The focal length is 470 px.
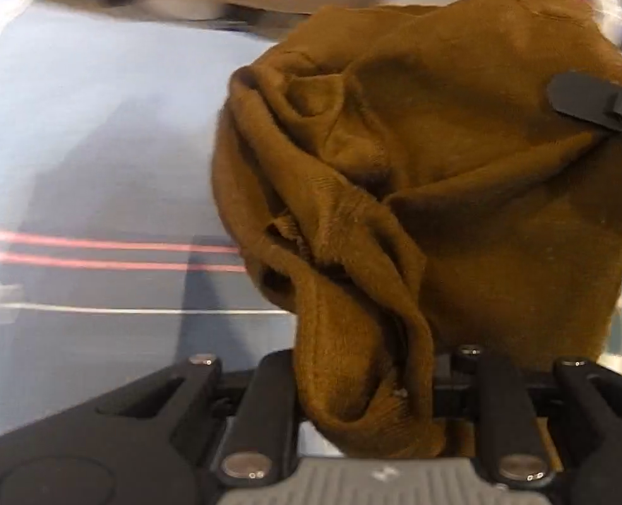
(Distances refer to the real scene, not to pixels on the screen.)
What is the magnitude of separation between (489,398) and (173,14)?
1233 millimetres

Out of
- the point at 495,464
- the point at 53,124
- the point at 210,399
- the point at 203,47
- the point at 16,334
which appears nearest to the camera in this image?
the point at 495,464

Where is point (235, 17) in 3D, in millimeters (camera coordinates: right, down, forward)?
(-215, -610, 1134)

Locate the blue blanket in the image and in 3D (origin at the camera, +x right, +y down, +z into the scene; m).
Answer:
(64, 139), at (-0.180, -0.076, 0.300)

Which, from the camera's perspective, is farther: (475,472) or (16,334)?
(16,334)

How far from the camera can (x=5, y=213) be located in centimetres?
26.5

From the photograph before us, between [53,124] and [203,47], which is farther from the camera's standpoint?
[203,47]

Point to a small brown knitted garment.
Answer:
(461,190)

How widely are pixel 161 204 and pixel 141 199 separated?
0.050 feet

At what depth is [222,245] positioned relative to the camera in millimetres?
334

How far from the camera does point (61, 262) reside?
27.8cm

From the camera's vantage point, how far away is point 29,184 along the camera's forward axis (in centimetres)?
28.0

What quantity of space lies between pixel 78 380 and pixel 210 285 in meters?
0.11

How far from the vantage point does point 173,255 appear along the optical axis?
0.31m

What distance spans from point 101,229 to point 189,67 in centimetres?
16.0

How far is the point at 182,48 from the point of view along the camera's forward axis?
1.225ft

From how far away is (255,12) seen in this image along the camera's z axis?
114.2 cm

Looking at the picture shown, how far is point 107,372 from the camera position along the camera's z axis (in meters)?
0.27

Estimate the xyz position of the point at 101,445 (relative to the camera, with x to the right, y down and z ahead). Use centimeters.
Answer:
(-3.4, 3.0, 6.5)
